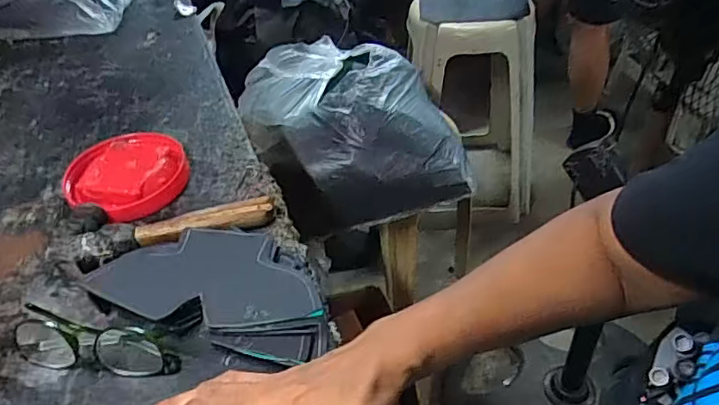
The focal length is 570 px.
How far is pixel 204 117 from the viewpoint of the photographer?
0.68 m

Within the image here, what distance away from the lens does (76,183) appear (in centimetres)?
56.6

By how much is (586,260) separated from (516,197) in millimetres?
1160

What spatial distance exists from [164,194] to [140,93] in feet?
0.76

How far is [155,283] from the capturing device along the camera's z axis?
18.67 inches

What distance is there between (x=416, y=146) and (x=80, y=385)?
639 mm

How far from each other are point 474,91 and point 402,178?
3.823 ft

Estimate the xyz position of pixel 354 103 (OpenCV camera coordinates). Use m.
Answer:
(-0.008, -0.162, 0.930)

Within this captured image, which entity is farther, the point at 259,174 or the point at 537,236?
the point at 259,174

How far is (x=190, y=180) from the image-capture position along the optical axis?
59.3cm

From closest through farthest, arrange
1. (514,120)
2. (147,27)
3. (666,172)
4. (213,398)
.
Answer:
(213,398), (666,172), (147,27), (514,120)

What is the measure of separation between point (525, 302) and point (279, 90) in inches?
28.89

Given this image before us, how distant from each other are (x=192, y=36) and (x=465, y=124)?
141.4 centimetres

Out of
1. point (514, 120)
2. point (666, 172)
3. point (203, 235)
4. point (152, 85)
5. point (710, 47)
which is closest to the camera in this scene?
point (666, 172)

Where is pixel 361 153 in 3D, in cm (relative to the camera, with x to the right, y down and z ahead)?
(0.3, -7.9, 91.8)

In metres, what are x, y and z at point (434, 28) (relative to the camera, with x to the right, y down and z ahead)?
(0.165, -0.379, 1.236)

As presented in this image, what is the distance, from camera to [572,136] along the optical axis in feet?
5.74

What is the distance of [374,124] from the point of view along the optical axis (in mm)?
930

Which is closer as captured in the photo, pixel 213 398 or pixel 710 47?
pixel 213 398

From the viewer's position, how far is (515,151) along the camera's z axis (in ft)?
4.81

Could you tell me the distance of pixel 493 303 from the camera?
15.24 inches

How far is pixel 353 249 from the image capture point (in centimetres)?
163.8

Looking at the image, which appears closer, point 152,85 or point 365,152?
point 152,85
